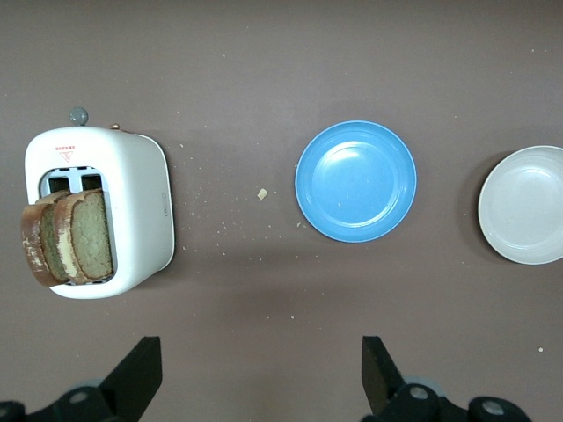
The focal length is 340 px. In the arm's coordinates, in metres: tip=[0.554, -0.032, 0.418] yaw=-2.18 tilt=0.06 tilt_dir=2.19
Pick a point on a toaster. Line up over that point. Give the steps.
Toaster: pixel (76, 158)
Where the gripper would land: (283, 215)
Offset right in the image ≈ -0.250 m
Offset up in the image ≈ 0.099 m
Image right, in the arm's axes = (cos(yaw), sin(yaw)) = (cos(-2.18), sin(-2.18)) = (-0.572, -0.820)
Image up, in the arm's axes = (-sin(yaw), cos(yaw)) = (0.820, -0.572)
Move = offset right * image right + offset up * image up = -0.250 * (-0.572, -0.820) + 0.099 * (0.820, -0.572) = (0.224, 0.148) m
New position = tip + move = (0.554, -0.032) + (0.224, 0.148) = (0.778, 0.116) m
Length of the move = sqrt(0.224^2 + 0.148^2) = 0.268 m
Lined up before moving (within 0.02 m)? 0.268 >= 0.02, so no
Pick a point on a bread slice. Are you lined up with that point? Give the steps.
Bread slice: pixel (38, 233)
Where the gripper would land: (283, 215)
Offset right in the image ≈ -0.262 m
Offset up in the image ≈ 0.017 m (measured parallel to the ground, though from here the point appears below the landing spot)
Image right, in the arm's axes = (cos(yaw), sin(yaw)) = (cos(-2.18), sin(-2.18)) = (-0.572, -0.820)
Image up, in the arm's axes = (-sin(yaw), cos(yaw)) = (0.820, -0.572)
Move = offset right * image right + offset up * image up = -0.262 * (-0.572, -0.820) + 0.017 * (0.820, -0.572) = (0.164, 0.205) m
New position = tip + move = (0.554, -0.032) + (0.164, 0.205) = (0.718, 0.173) m
Length of the move = sqrt(0.164^2 + 0.205^2) = 0.263 m
Lined up (within 0.02 m)? 0.263 >= 0.02, so no
